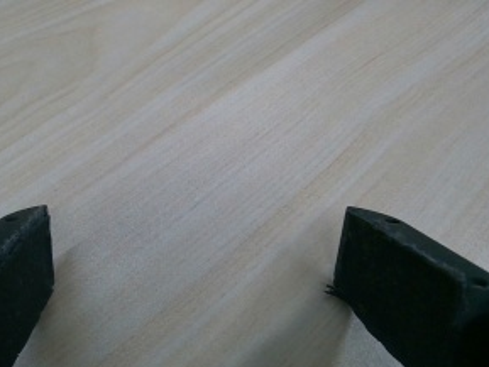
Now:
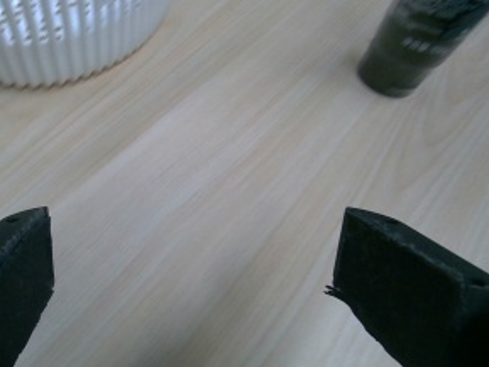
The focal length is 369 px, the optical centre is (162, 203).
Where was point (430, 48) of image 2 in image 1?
out of view
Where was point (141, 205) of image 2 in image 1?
[339, 99]
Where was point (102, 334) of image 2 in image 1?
[308, 233]
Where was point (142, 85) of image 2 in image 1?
out of view
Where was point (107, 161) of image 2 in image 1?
[291, 50]
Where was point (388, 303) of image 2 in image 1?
on the gripper
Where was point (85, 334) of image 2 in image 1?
[287, 231]
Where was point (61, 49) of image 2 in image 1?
out of view
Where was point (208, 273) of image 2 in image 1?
[439, 180]
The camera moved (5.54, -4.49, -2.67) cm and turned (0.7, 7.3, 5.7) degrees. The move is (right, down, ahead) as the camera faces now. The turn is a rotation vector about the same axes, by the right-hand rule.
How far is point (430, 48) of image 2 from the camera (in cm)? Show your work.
Same point in image 1: out of view, so can't triangulate
Estimated depth: about 18.9 cm
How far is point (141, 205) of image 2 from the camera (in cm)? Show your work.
Same point in image 1: (339, 99)
Lens distortion: small
With the camera's turn undone = (339, 99) rotated by (-0.7, -7.3, -5.7) degrees = (274, 95)
Shift in x = 274 - 141 = 133 px
Pixels from centre = 274 - 162 = 112 px
Depth = (focal length * move right - pixels from centre * move ahead) / shift = (369 * 5.54 - 112 * (-2.67)) / 133 = (2044.26 - (-299.04)) / 133 = 2343.3 / 133 = 17.6 cm
